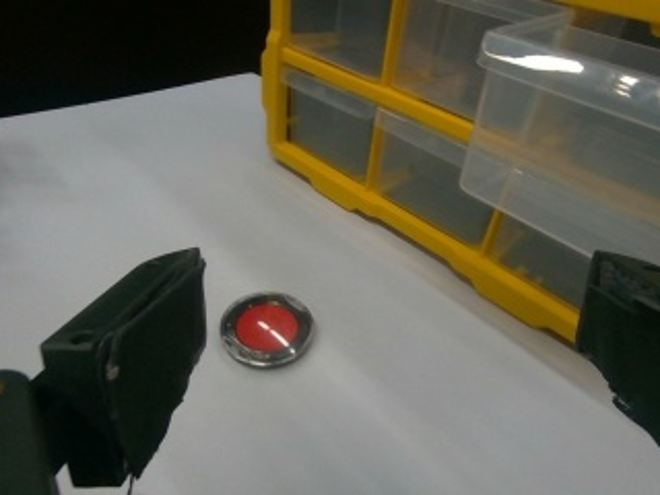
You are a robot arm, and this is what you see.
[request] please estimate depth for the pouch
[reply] I don't see any pouch in this image.
[request] Which one is farther, camera-wise: the spot at (79, 372) or the spot at (368, 403)?
[reply] That would be the spot at (368, 403).
[request] How much larger is the depth of the spot at (450, 242) than that of the spot at (578, 196)?
[reply] The spot at (450, 242) sits 15.5 cm further back.
